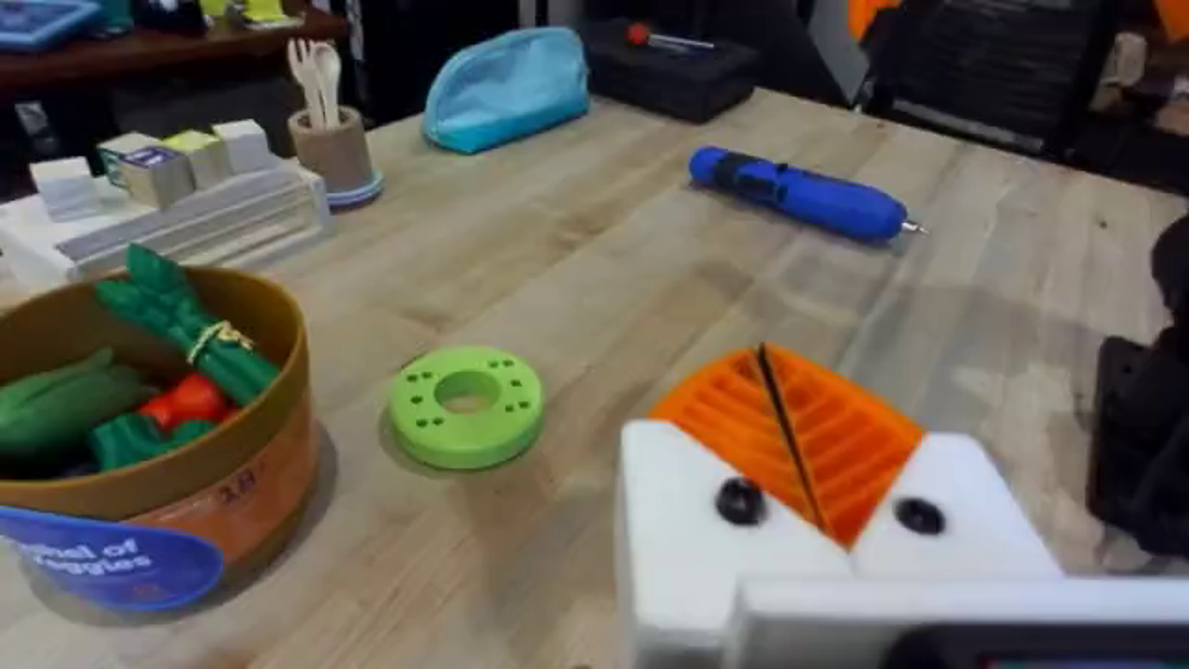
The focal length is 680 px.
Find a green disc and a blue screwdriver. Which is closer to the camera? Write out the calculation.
Green disc: pixel (465, 396), depth ≈ 40.6 cm
Blue screwdriver: pixel (848, 207), depth ≈ 59.3 cm
Depths: 40.6 < 59.3
Closer: green disc
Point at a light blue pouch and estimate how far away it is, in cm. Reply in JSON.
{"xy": [509, 84], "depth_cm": 71.6}
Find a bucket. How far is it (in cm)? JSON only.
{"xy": [220, 491], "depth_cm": 26.0}
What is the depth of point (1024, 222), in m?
0.67
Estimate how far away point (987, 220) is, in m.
0.67
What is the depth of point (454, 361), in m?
0.41
